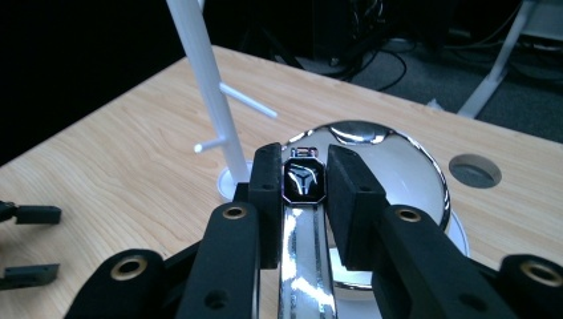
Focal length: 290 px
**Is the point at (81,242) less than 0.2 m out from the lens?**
No

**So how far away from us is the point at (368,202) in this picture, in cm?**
The camera is 7.3 cm from the point at (368,202).

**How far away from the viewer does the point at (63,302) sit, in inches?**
I'd estimate 10.8 in.

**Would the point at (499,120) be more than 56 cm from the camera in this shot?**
Yes

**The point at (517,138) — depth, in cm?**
Estimated at 33.2 cm.

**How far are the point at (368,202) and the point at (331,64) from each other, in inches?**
approx 62.3 in

